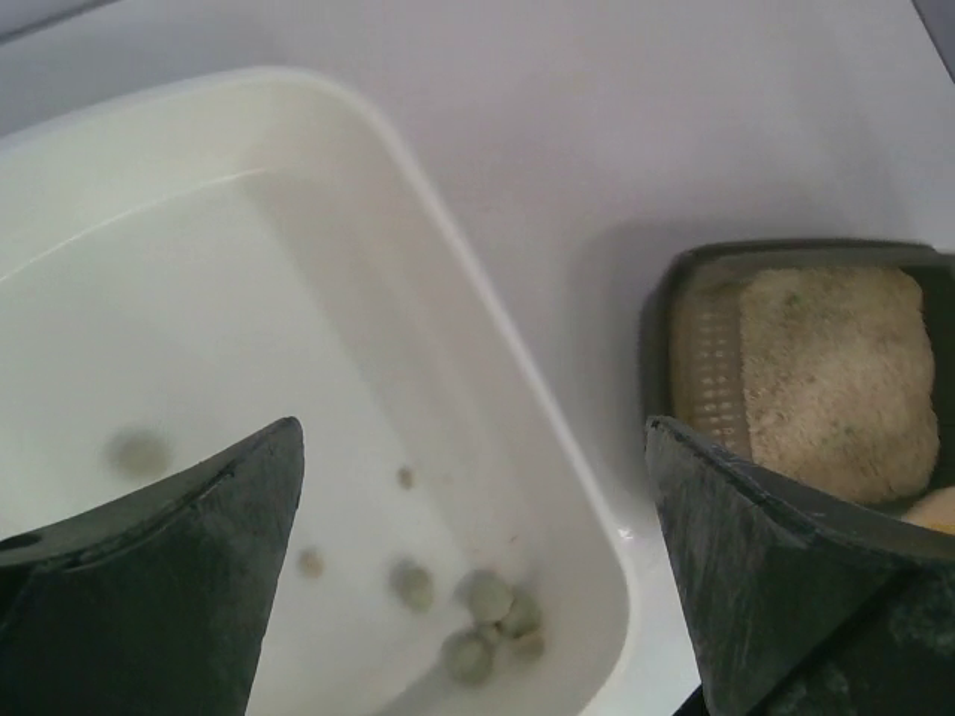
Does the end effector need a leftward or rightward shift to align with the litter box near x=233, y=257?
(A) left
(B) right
(A) left
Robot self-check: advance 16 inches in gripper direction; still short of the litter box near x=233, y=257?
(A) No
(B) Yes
(A) No
